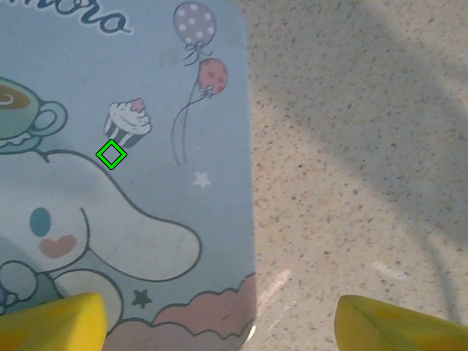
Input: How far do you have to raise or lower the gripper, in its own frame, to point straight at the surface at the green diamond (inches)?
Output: On the wrist cam picture, the surface at the green diamond is away from where the fingers aim, vertically, by 1.4 inches up.
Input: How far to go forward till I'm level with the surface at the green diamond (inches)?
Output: Looking down the gripper's axis, the fingertips are behind the surface at the green diamond by 1.1 inches.
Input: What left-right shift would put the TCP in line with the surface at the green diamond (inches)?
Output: Seen from the wrist camera, the surface at the green diamond is offset from the fingertips by 1.3 inches left.
